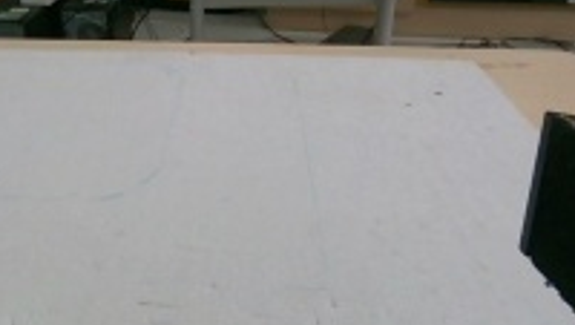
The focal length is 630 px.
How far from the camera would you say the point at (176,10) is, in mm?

2726 mm

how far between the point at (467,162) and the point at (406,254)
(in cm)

8.9 cm

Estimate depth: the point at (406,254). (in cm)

25.4 cm

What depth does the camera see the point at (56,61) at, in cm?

42.8 cm

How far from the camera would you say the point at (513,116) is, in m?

0.376 m

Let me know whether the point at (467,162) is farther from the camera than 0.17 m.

Yes

